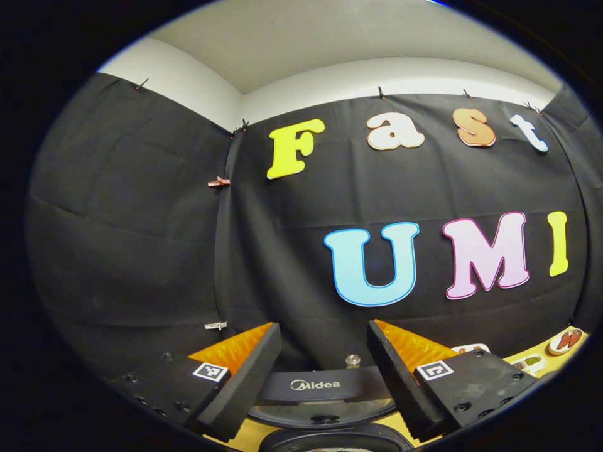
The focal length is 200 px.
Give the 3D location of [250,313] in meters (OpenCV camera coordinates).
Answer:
(-0.218, 0.402, 0.733)

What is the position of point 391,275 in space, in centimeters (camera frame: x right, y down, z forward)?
(27.7, 17.5, 56.0)

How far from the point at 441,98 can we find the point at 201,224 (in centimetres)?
129.8

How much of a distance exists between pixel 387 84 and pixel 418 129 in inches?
18.93

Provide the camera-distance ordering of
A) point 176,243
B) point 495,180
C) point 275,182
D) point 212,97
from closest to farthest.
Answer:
point 495,180
point 176,243
point 275,182
point 212,97

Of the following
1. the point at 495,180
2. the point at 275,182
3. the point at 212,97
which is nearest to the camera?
the point at 495,180

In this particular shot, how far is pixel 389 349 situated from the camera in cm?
8.4

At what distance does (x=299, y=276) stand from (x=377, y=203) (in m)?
0.402

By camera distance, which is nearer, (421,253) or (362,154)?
(421,253)

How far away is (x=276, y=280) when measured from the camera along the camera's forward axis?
724 mm

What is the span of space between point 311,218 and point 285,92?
3.646 ft

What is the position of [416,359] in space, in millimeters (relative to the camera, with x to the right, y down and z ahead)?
(56, 78, 68)

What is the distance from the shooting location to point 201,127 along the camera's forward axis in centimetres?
87.7

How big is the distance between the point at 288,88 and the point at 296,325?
1605 millimetres

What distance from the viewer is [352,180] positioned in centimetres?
70.5

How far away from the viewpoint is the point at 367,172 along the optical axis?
0.687 metres

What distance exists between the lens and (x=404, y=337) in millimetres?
95

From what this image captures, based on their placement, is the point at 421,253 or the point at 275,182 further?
the point at 275,182

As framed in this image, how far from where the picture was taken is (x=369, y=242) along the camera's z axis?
2.031 feet

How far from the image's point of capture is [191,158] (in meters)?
0.815

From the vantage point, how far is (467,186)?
47.3 cm

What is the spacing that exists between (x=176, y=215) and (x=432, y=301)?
3.245 ft

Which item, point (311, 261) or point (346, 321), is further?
point (311, 261)
